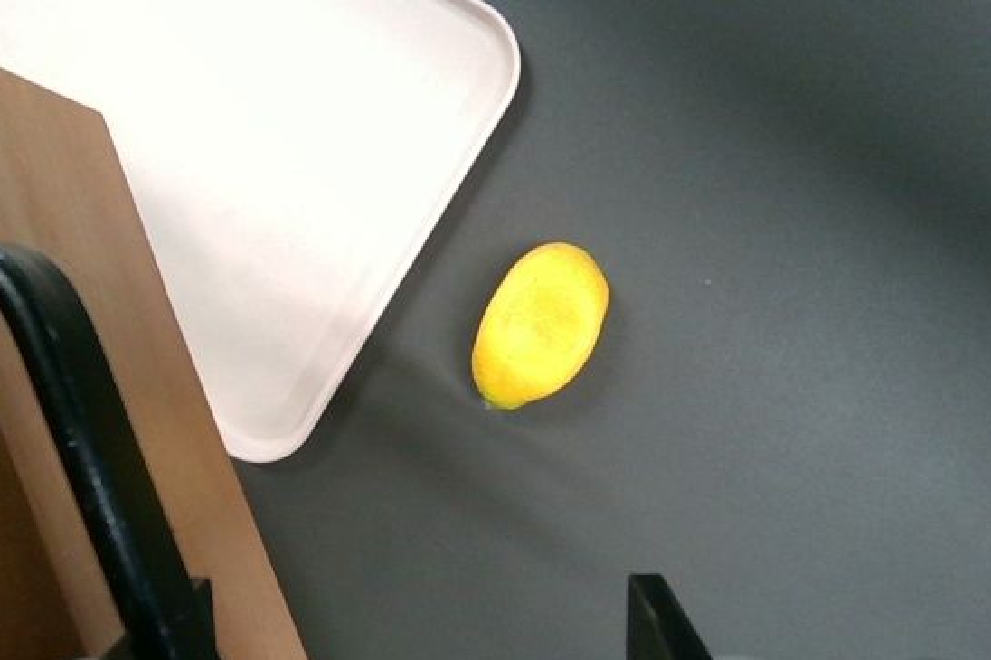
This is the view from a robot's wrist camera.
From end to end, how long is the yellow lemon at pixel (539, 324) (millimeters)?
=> I'd put the yellow lemon at pixel (539, 324) at 85 millimetres.
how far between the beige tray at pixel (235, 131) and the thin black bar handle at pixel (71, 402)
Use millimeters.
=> Best guess: 298 millimetres.
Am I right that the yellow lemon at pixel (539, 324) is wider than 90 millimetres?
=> No
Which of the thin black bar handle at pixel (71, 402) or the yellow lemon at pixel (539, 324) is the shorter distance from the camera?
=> The thin black bar handle is closer.
